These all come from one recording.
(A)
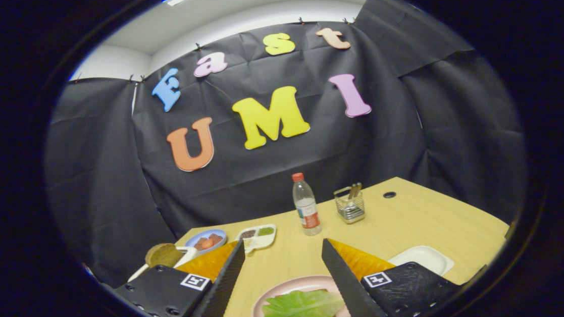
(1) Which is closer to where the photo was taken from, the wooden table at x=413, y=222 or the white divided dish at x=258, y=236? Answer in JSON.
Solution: {"value": "wooden table"}
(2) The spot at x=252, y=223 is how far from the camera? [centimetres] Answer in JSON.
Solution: {"value_cm": 67.8}
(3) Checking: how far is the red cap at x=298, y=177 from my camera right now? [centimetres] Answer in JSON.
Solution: {"value_cm": 46.1}
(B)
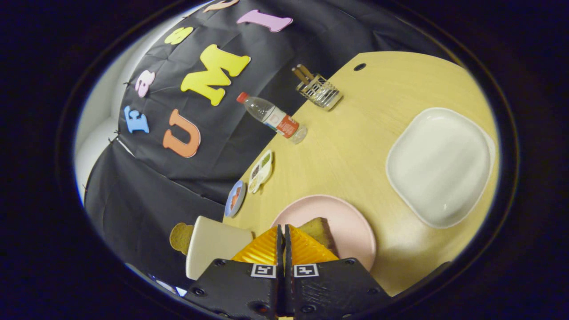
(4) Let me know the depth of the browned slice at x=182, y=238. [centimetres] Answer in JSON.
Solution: {"value_cm": 20.7}
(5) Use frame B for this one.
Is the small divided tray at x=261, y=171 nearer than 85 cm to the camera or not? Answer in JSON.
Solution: {"value": true}
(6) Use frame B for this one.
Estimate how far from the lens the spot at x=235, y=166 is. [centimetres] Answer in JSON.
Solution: {"value_cm": 88.1}
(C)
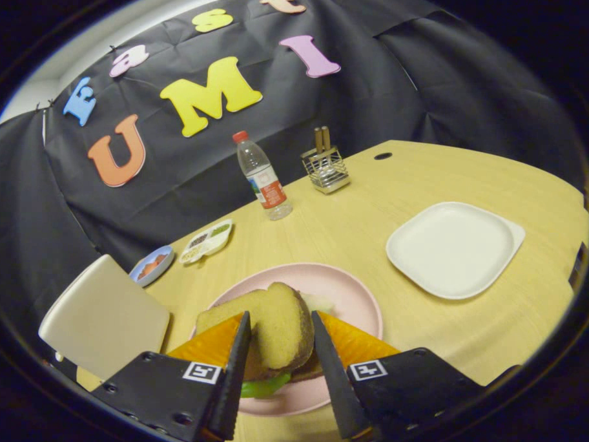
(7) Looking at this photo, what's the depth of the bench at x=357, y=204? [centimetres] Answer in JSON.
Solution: {"value_cm": 38.0}
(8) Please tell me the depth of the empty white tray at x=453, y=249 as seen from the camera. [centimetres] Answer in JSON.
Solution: {"value_cm": 17.3}
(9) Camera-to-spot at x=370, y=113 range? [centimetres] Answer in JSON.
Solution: {"value_cm": 74.4}
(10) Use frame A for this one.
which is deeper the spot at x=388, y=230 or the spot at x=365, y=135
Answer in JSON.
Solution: {"value": "spot at x=365, y=135"}
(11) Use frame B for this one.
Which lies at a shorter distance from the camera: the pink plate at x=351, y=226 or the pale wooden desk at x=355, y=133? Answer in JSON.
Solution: {"value": "pink plate"}
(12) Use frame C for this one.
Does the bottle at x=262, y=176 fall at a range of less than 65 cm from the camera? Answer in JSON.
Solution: {"value": true}
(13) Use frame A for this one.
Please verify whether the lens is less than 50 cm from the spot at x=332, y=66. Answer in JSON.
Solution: {"value": false}
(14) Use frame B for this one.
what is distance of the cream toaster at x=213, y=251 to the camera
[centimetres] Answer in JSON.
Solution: {"value_cm": 21.2}
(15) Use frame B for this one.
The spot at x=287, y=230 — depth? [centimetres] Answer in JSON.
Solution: {"value_cm": 12.3}
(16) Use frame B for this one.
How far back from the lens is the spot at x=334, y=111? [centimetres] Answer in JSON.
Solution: {"value_cm": 35.5}
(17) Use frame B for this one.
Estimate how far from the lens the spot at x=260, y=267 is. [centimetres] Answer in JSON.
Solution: {"value_cm": 6.1}
